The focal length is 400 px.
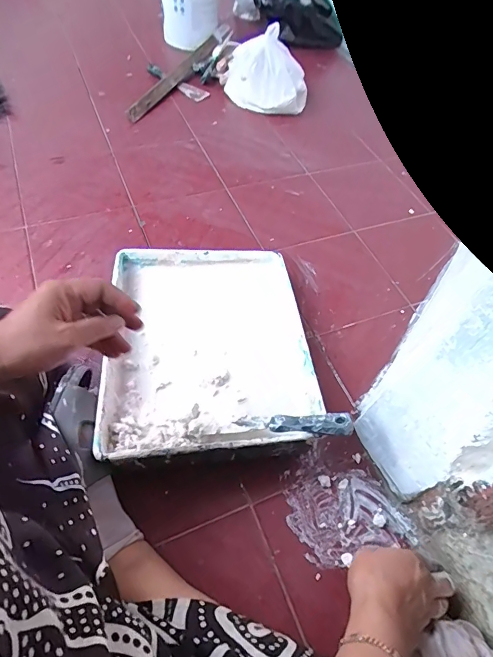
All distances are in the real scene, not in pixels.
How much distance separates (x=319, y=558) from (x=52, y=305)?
0.417 meters

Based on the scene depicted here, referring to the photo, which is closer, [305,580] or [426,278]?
[305,580]

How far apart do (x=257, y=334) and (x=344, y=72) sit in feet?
3.459

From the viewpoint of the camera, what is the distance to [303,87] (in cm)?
101.7

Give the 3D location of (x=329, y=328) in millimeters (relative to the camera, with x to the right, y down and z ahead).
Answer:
(142, 0, 682)

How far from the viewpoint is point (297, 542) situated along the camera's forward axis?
0.494 meters

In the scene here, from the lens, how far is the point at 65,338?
33.3cm

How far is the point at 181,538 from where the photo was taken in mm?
487

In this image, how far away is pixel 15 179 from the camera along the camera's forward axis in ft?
2.798

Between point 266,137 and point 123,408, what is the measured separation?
2.551ft

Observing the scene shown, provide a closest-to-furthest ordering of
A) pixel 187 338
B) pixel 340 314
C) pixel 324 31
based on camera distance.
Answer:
pixel 187 338 < pixel 340 314 < pixel 324 31

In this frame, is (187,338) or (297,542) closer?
(297,542)

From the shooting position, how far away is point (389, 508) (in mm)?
523

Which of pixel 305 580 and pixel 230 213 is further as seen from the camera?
pixel 230 213

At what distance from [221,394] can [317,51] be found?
1258 millimetres

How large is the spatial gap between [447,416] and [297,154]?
0.751 meters

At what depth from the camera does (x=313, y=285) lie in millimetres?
734

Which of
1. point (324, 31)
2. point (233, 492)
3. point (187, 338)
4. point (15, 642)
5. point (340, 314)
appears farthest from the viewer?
point (324, 31)

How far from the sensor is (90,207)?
0.780 meters

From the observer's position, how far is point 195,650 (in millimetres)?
330

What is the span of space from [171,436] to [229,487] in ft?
0.336

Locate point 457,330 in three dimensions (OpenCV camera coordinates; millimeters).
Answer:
(187, 2, 357)

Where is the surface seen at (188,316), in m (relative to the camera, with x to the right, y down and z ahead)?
(-0.093, -0.020, 0.642)
